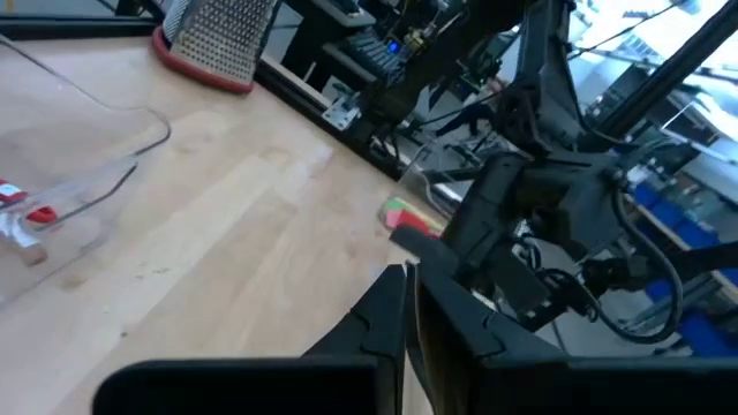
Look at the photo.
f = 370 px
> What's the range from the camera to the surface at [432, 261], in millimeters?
301 mm.
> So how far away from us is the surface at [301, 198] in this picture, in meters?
0.504 m.
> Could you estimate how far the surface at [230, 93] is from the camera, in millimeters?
600 mm.
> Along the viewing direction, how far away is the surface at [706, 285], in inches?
128.7 in.
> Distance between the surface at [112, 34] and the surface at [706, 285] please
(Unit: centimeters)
440.8 cm.
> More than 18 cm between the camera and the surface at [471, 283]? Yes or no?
Yes.
